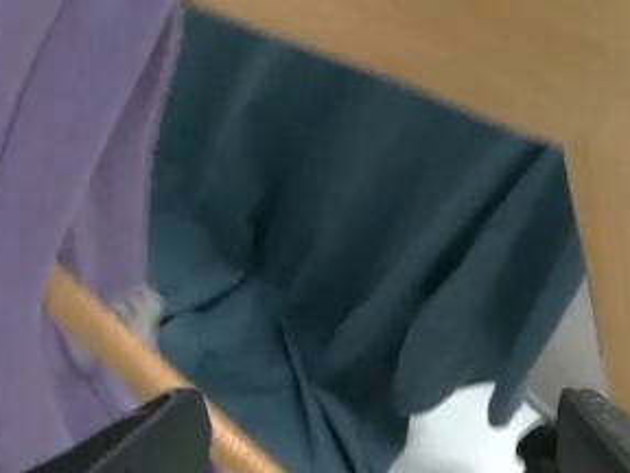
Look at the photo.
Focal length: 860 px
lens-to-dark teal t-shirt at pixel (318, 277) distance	68.8 cm
